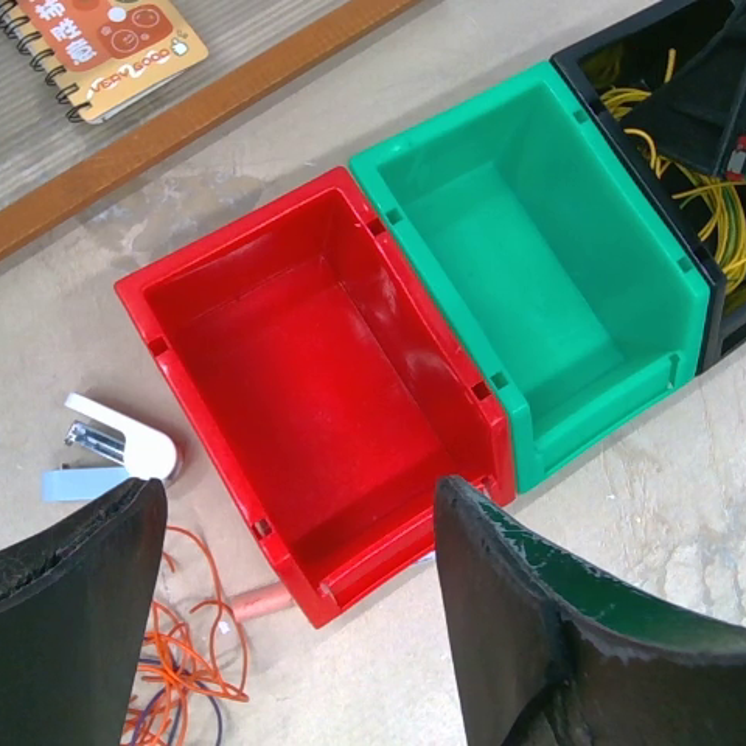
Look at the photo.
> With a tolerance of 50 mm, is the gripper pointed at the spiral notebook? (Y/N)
N
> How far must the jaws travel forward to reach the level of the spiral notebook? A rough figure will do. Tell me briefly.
297 mm more.
